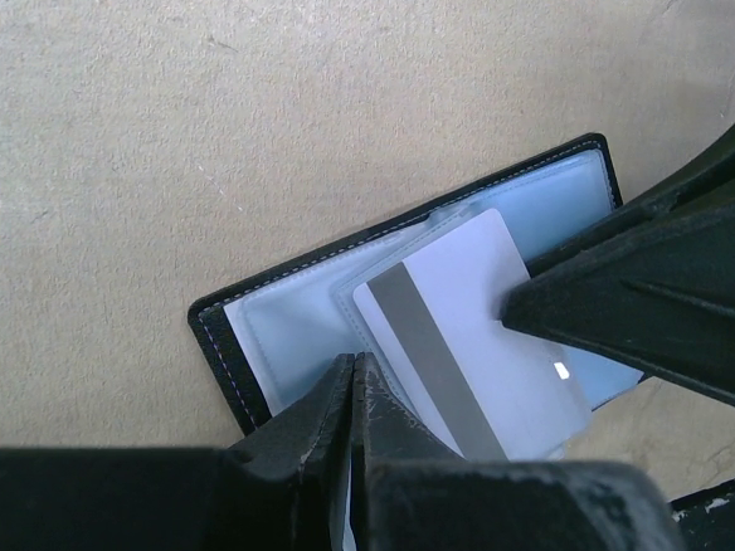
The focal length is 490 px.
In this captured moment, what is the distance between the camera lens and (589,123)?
0.598 feet

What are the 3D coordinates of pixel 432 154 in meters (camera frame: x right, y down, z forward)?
(0.021, -0.040, 0.160)

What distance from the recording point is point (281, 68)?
0.459ft

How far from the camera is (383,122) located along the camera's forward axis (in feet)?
0.501

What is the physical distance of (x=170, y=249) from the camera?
134mm

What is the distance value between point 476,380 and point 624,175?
0.105m

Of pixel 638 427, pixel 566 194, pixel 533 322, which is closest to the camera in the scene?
pixel 533 322

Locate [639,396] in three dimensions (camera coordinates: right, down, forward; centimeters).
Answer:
(11.9, 5.3, 20.8)

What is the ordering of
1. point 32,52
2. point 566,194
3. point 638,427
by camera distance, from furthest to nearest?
point 638,427 → point 566,194 → point 32,52

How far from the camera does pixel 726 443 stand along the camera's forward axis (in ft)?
0.768

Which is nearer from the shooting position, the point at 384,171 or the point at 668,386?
the point at 384,171

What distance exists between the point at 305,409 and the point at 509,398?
91 mm

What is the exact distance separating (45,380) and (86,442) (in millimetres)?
20

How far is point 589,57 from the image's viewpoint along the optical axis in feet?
0.589

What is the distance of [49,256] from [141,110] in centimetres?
4.4

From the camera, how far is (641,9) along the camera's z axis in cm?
18.6

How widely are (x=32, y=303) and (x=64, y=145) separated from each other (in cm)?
4.0

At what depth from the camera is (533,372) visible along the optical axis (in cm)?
16.5

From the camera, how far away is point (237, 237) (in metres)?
0.140

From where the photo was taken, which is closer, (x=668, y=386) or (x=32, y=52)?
(x=32, y=52)

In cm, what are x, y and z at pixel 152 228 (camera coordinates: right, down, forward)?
(-5.7, -1.3, 13.2)

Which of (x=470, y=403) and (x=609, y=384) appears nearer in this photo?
(x=470, y=403)

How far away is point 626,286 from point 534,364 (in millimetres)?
43
